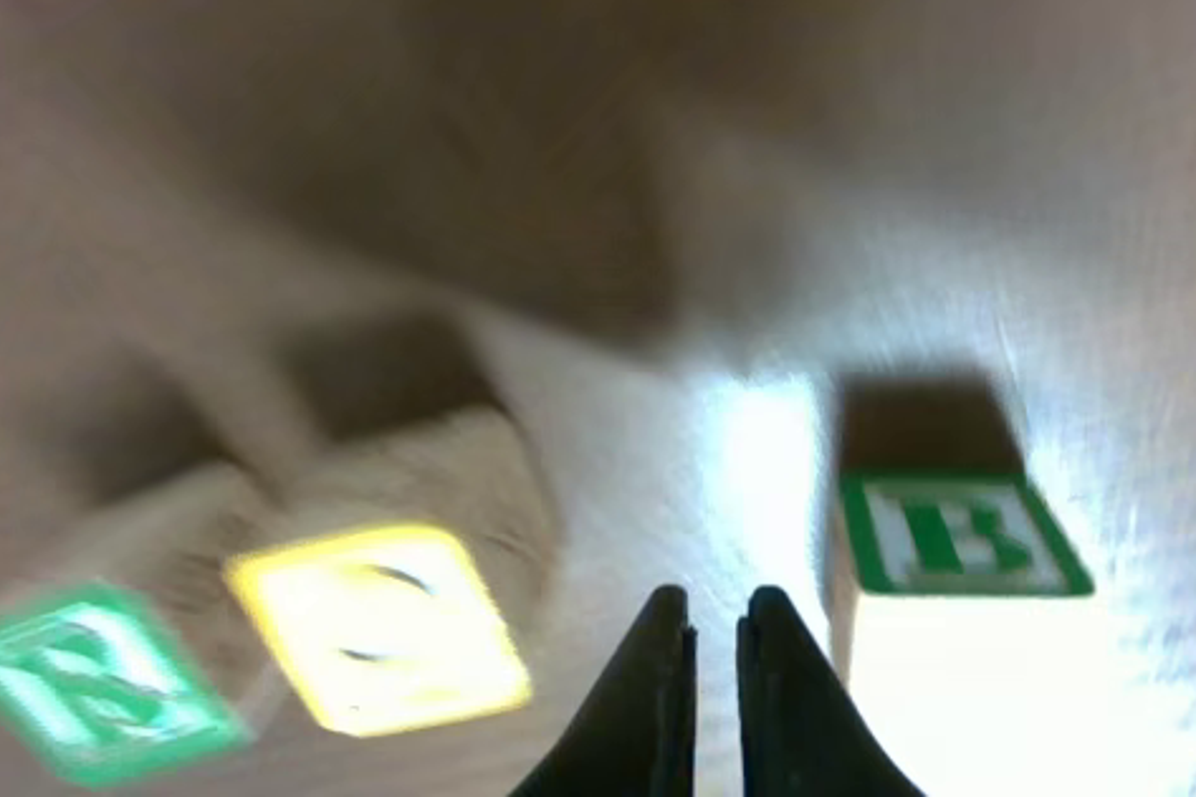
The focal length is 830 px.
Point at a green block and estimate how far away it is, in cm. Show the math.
Location: (951, 532)
Endpoints: (848, 535), (1063, 535)
Span in pixels = 1063 - 848 = 215 px
Real span ≈ 3.0 cm
Distance from the camera = focal length · real span / span in pixels = 830 · 3.0 / 215 = 11.6 cm
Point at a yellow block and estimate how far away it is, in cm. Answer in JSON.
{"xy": [367, 603], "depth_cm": 10.4}
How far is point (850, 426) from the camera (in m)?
0.126
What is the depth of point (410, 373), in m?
0.125
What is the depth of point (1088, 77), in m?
0.106
